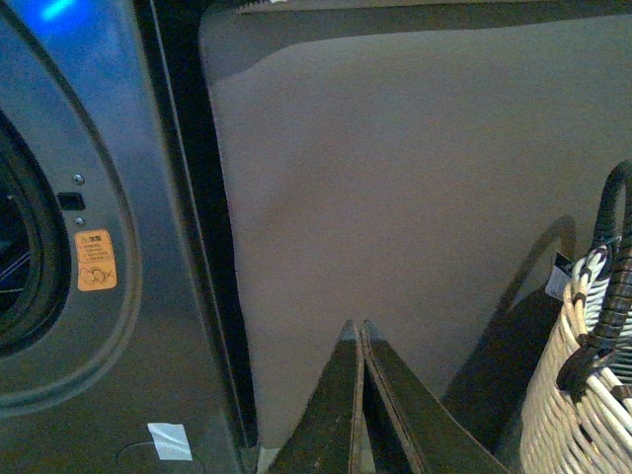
closest to cam between the plain beige panel at pixel <415, 178> and point <598, 278>? Reply in plain English. If something is missing from the image, reply 'missing'.
Pretty sure it's point <598, 278>.
